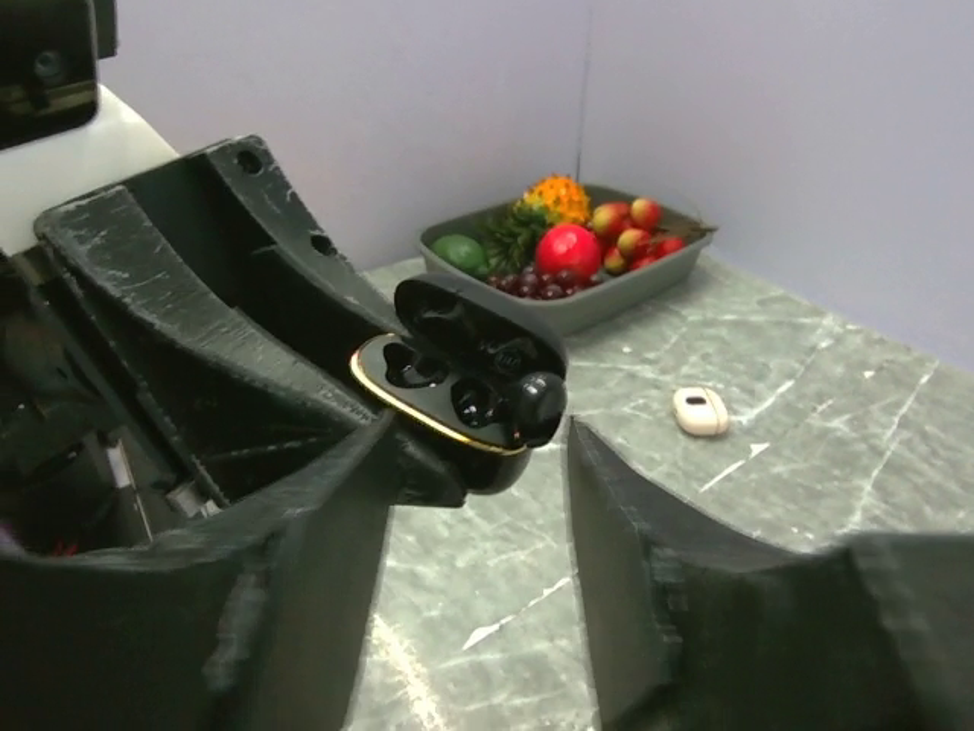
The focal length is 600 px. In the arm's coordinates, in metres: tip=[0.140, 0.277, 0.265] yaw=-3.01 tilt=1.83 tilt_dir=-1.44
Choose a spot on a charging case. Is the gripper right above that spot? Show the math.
Charging case: at (478, 357)
Going straight down, the gripper lands at: (476, 436)
Offset right in the image ≈ 0.000 m
Offset up in the image ≈ 0.023 m
Image right, in the arm's axes = (cos(yaw), sin(yaw)) = (cos(-3.01), sin(-3.01)) = (-0.991, -0.131)
Image up, in the arm's axes = (-sin(yaw), cos(yaw)) = (0.131, -0.991)
Move = offset right × image right + offset up × image up = 0.000 × (-0.991, -0.131) + 0.023 × (0.131, -0.991) = (0.003, -0.023) m
Target = tip + move = (0.140, 0.277) + (0.003, -0.023) = (0.143, 0.254) m
Length of the move = √(0.003² + (-0.023)²) = 0.023 m
Lined up (within 0.02 m)? 0.023 ≥ 0.02, so no
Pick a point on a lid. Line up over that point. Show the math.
Lid: at (475, 323)
Going straight down, the gripper lands at: (476, 436)
Offset right in the image ≈ -0.001 m
Offset up in the image ≈ 0.024 m
Image right, in the arm's axes = (cos(yaw), sin(yaw)) = (cos(-3.01), sin(-3.01)) = (-0.991, -0.131)
Image up, in the arm's axes = (-sin(yaw), cos(yaw)) = (0.131, -0.991)
Move = offset right × image right + offset up × image up = -0.001 × (-0.991, -0.131) + 0.024 × (0.131, -0.991) = (0.004, -0.024) m
Target = tip + move = (0.140, 0.277) + (0.004, -0.024) = (0.144, 0.253) m
Length of the move = √(0.004² + (-0.024)²) = 0.024 m
Lined up before moving (within 0.02 m)? 0.024 ≥ 0.02, so no
